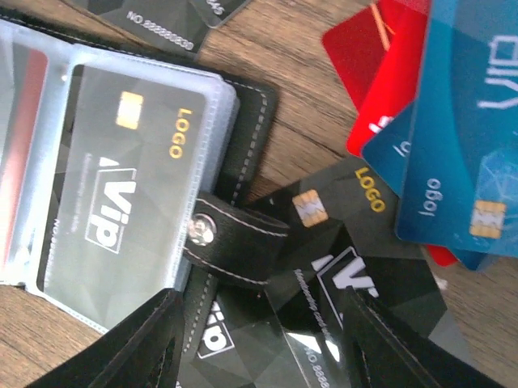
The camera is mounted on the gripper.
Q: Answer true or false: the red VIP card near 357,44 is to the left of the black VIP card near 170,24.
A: false
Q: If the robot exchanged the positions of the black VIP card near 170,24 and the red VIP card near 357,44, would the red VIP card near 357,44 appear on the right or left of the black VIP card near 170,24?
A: left
